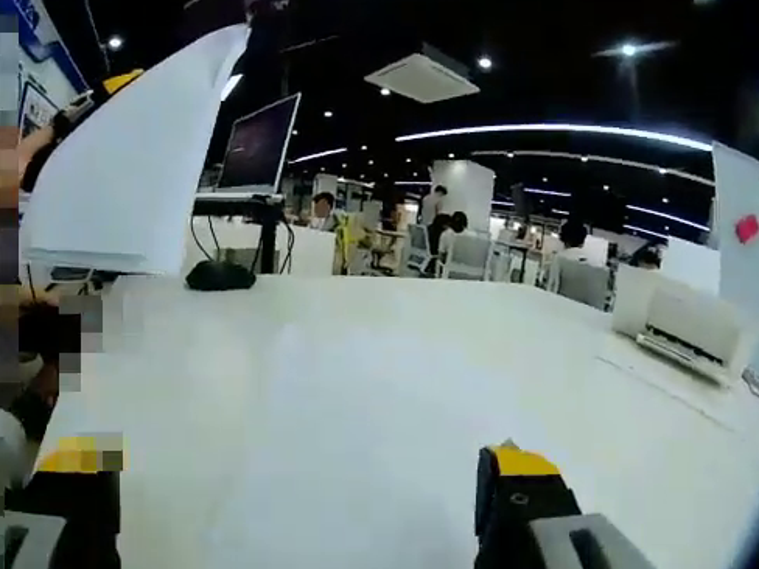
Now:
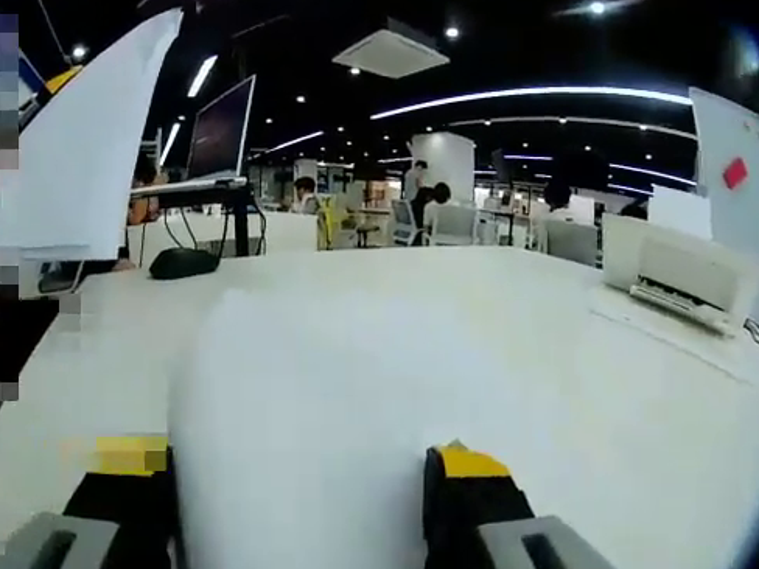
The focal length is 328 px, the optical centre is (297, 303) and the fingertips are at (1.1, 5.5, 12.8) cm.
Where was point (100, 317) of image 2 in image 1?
[142, 323]
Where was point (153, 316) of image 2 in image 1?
[198, 330]
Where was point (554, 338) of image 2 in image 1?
[568, 384]
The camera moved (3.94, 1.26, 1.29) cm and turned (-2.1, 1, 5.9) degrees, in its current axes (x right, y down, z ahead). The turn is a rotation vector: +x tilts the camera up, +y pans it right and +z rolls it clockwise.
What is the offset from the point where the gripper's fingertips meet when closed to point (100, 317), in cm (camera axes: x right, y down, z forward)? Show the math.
Match in image 1: (142, 323)
Lens distortion: too large to triangulate
Depth by eye: about 28.6 cm
Right of the camera: about -19.8 cm
Down from the camera: about 1.4 cm
From the fingertips = (right, down, depth) - fingertips = (-19.8, 1.4, 28.6) - (1.1, 5.5, 12.8) = (-20.9, -4.1, 15.8) cm
Between the fingers? no
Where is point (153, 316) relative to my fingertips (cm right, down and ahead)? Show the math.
Match in image 1: (198, 330)
Lens distortion: too large to triangulate
Depth by eye: about 29.3 cm
Right of the camera: about -13.8 cm
Down from the camera: about 1.2 cm
From the fingertips = (right, down, depth) - fingertips = (-13.8, 1.2, 29.3) - (1.1, 5.5, 12.8) = (-14.9, -4.3, 16.5) cm
Between the fingers? no
